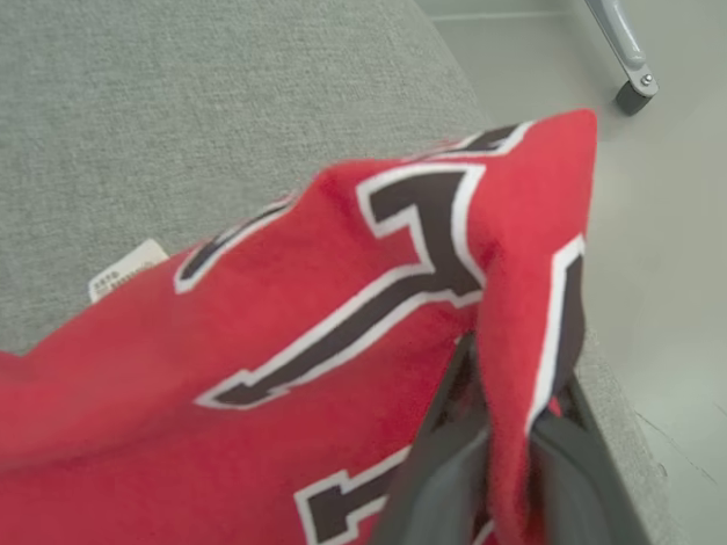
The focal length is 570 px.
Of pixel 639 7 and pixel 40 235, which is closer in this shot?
pixel 40 235

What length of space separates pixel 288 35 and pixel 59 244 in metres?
0.125

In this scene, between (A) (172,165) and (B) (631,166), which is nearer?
(A) (172,165)

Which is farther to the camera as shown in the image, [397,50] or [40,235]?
[397,50]

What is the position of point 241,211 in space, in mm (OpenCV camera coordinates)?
(-40, -20, 207)

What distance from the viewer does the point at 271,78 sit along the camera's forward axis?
0.782 ft

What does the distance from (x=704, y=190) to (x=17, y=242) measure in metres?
0.884

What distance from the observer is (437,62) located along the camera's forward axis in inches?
10.70

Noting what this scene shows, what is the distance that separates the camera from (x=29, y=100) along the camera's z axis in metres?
0.211

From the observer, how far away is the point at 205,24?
24.4 centimetres

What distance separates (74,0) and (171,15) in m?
0.032

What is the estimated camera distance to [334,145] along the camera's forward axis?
230 mm

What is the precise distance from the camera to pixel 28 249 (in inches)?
7.36

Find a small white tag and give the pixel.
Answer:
(128,270)

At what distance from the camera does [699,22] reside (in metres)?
0.959

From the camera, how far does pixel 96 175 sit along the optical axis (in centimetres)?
20.3

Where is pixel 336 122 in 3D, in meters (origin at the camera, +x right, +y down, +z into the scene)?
(-0.010, -0.059, 0.236)

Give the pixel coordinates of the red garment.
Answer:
(91,441)

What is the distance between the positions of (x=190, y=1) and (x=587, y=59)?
75.7 centimetres
